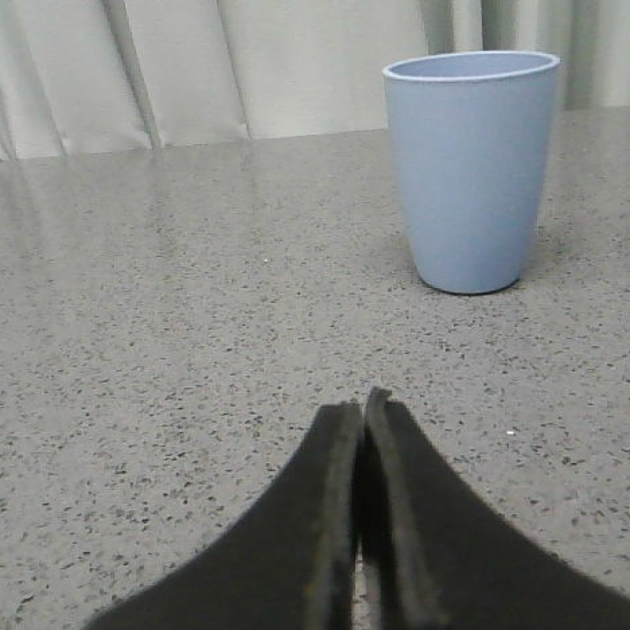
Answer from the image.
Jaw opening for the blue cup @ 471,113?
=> 2.7 in
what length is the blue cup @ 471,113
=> 4.7 in
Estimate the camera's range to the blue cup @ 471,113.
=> 10.7 in
